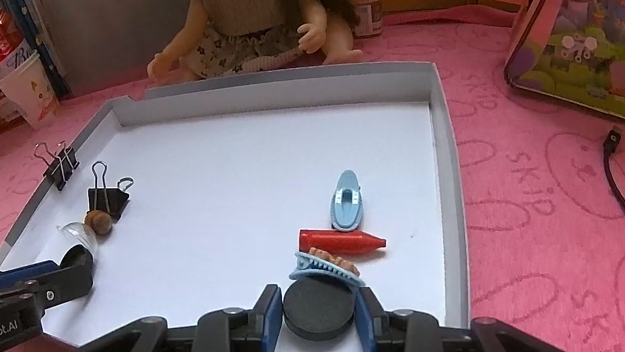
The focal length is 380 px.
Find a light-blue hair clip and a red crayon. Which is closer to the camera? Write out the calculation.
Light-blue hair clip: pixel (347, 201), depth ≈ 21.1 cm
Red crayon: pixel (342, 242), depth ≈ 19.0 cm
Depths: 19.0 < 21.1
Answer: red crayon
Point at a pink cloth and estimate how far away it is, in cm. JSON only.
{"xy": [574, 236], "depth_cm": 17.4}
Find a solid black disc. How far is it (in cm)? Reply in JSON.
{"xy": [318, 309], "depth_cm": 16.8}
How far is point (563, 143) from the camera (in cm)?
22.1
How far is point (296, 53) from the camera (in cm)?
33.7
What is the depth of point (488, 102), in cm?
26.2
